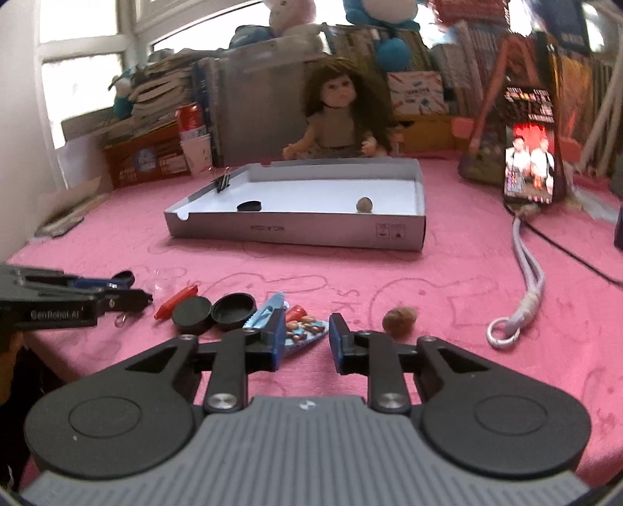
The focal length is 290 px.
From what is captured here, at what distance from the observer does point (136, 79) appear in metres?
0.680

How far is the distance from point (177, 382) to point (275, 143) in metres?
0.659

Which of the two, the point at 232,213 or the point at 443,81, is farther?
the point at 443,81

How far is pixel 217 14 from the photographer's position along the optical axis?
0.695m

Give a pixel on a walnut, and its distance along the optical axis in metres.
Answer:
(398,318), 0.168 metres

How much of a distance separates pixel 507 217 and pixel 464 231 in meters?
0.078

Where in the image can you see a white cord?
(530, 303)

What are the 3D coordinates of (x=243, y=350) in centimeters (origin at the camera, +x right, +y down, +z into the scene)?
(-2.0, 3.1, 8.2)

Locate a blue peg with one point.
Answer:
[264,311]

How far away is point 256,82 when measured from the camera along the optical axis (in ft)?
2.007

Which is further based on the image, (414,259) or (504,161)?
(504,161)

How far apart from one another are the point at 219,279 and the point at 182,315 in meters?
0.061

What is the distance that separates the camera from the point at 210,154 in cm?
66.9

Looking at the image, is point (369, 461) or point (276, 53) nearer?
point (369, 461)

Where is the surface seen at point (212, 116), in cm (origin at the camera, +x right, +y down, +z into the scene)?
(-24.3, -33.2, 65.2)

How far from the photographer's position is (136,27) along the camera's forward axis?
725 mm

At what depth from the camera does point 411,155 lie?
1.869ft

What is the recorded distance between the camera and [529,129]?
280 mm

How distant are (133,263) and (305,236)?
21.0 cm

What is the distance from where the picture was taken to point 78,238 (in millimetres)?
428
